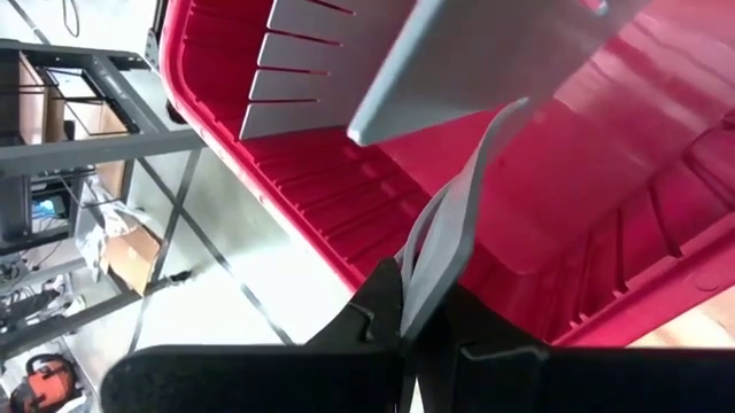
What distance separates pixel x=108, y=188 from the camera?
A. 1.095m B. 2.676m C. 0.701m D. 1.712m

D

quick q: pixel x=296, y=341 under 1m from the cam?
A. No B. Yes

A

